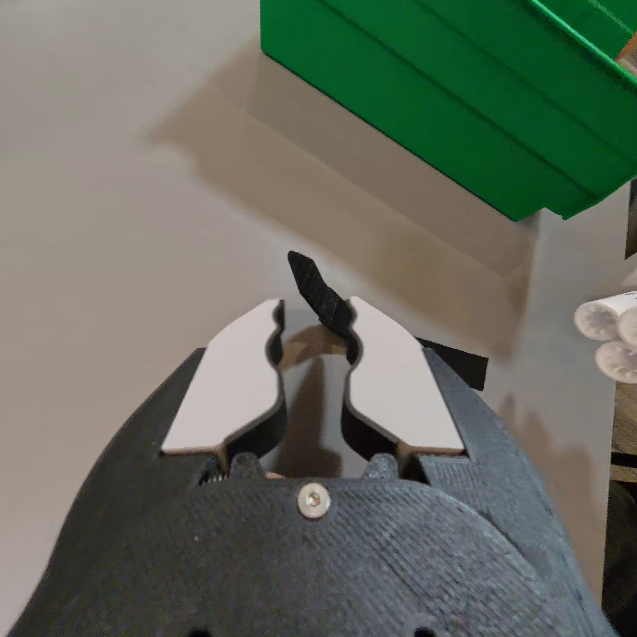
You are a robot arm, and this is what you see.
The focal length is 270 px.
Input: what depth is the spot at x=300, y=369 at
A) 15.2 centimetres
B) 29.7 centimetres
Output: A)
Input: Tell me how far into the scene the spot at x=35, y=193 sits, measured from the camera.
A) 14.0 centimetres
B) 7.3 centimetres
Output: A)
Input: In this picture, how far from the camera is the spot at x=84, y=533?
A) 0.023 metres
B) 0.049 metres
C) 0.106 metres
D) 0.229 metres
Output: B)
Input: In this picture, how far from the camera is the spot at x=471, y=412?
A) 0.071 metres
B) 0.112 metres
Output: A)
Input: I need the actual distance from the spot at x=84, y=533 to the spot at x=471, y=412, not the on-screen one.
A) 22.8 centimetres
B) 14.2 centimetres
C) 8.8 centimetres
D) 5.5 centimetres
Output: C)
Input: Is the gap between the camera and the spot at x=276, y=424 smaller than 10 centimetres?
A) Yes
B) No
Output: A)
